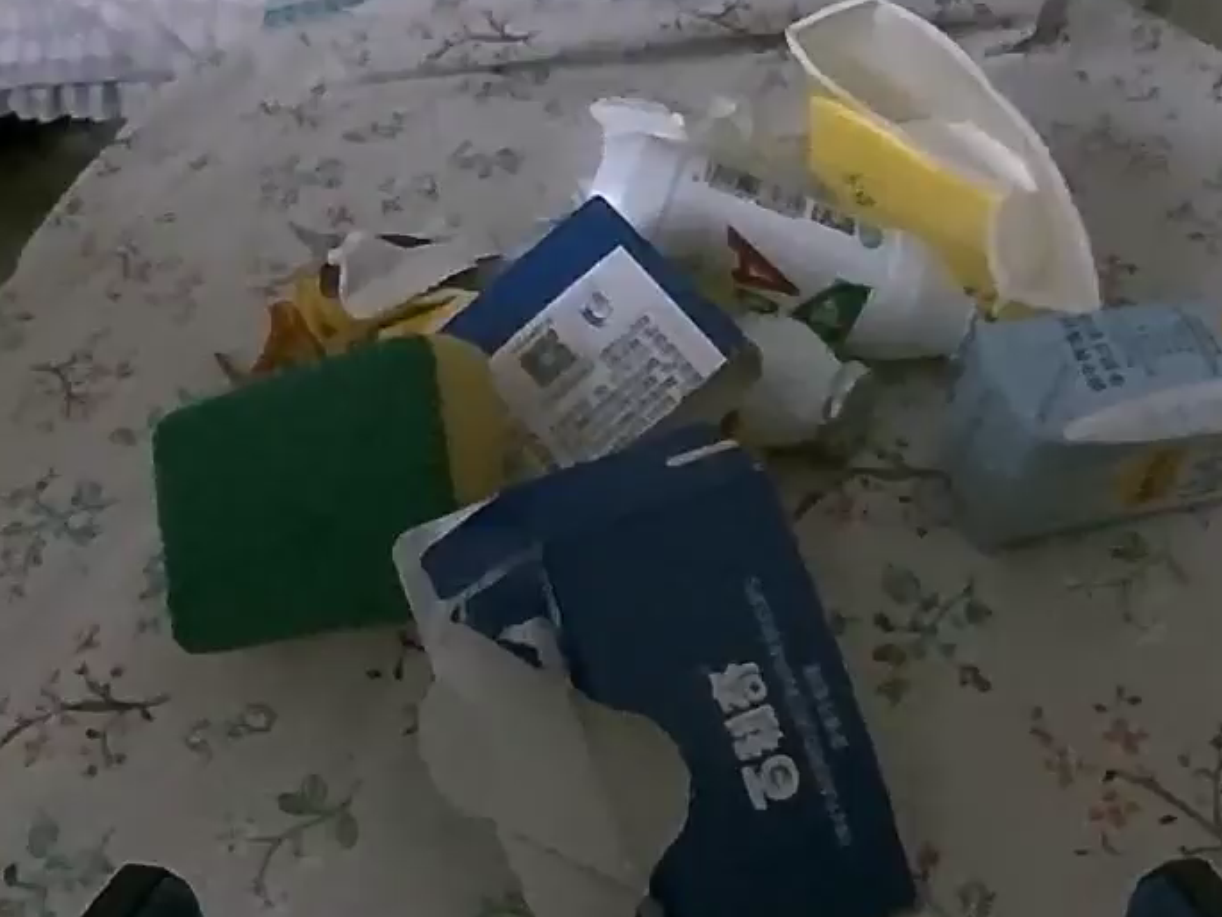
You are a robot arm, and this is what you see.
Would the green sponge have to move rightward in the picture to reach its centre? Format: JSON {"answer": "yes"}
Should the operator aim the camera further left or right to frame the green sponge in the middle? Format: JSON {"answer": "left"}
